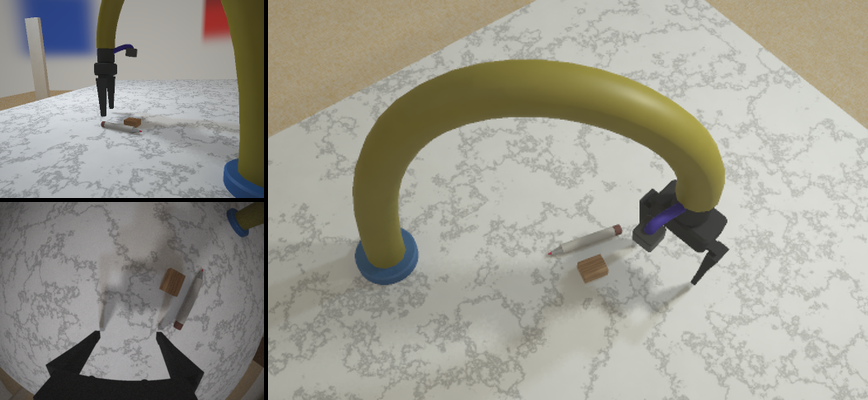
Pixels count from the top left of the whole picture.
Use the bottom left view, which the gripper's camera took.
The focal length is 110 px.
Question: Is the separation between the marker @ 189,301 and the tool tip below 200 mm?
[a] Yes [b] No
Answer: [a]

